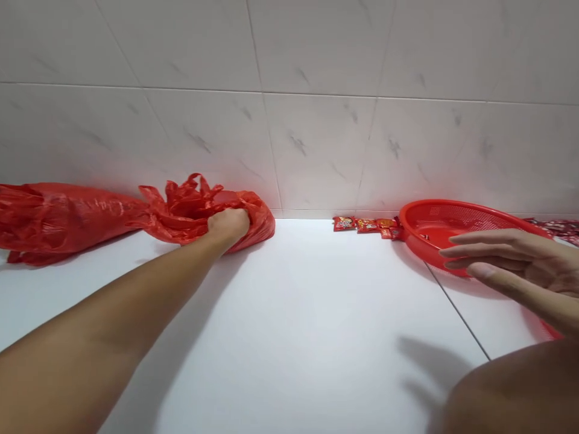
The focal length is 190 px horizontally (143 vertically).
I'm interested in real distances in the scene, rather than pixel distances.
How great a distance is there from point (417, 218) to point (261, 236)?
503 millimetres

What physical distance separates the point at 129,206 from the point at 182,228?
0.311 m

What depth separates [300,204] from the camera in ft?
2.070

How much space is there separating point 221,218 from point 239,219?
0.114 feet

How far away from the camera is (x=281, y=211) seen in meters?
0.667

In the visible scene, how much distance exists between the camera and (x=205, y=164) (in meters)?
0.581

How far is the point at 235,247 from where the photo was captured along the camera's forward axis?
503mm

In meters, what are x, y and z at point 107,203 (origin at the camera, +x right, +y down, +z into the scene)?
(-0.483, -0.050, 0.639)

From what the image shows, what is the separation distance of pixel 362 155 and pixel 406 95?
0.185 metres

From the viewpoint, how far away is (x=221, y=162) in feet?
1.859

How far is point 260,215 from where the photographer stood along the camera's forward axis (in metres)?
0.479

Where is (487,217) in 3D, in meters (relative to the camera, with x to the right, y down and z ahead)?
(0.646, 0.001, 0.505)

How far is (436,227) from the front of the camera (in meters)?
0.566

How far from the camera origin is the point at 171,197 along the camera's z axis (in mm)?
480

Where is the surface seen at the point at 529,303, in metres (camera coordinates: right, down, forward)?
(0.166, 0.080, 0.100)

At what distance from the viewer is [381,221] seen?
603 millimetres
